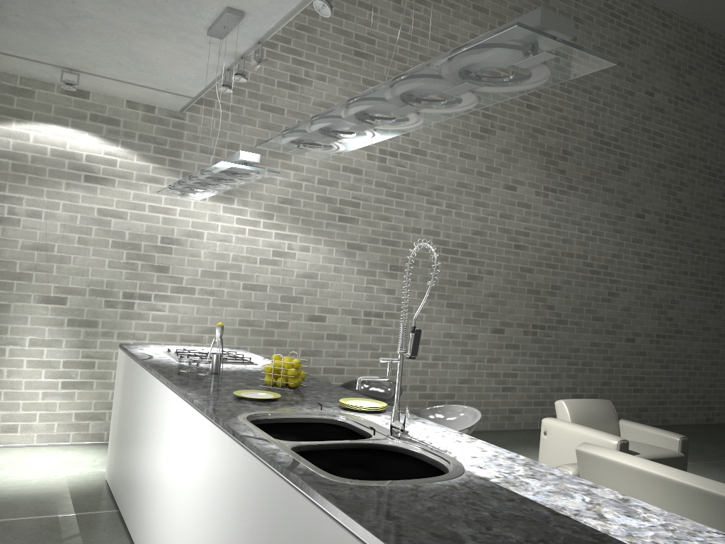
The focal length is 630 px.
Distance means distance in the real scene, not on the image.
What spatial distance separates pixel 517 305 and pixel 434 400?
163 cm

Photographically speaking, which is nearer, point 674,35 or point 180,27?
point 180,27

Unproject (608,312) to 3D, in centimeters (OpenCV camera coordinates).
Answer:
(335, 55, 855)

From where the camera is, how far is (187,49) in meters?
4.15

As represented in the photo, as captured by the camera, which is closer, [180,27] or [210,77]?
[180,27]

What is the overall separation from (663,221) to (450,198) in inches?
151

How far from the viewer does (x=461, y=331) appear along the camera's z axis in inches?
288

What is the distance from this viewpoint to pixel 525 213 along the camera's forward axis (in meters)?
7.79

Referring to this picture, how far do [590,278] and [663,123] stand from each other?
2658 mm

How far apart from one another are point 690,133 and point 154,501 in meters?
9.20

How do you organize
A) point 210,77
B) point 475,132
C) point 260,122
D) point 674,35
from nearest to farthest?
point 210,77
point 260,122
point 475,132
point 674,35

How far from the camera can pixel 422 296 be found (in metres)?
7.04

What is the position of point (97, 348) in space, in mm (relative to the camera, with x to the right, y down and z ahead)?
(-2279, 660, 5396)

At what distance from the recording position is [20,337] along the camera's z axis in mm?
5112

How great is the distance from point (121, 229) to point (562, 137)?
552 centimetres

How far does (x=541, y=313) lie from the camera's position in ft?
26.1

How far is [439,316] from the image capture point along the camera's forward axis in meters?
7.16

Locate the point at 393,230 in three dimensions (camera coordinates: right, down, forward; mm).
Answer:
(336, -451, 6844)

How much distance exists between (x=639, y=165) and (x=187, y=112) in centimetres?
629

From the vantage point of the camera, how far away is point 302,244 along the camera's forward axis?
6.32 m

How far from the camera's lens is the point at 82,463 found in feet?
15.8

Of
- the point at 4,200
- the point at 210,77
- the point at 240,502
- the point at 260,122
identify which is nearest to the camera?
the point at 240,502

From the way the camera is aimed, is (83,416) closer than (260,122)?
Yes
